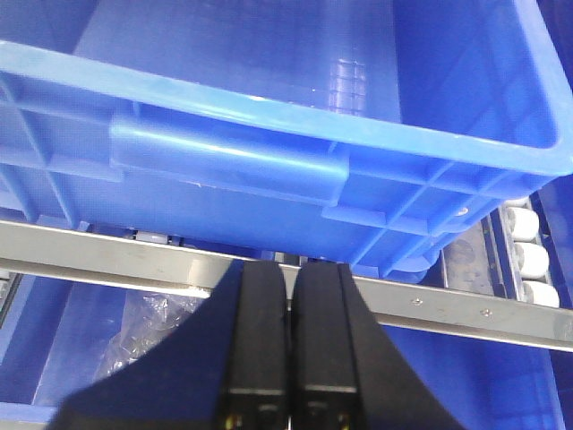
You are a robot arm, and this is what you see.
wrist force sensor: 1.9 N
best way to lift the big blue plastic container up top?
By its rim, keeping it level
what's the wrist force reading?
The wrist force sensor reads 1.9 N.
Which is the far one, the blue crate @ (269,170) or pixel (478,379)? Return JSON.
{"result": "pixel (478,379)"}
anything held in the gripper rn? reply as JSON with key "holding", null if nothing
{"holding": null}
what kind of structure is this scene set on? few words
Metal-railed rack with white rollers
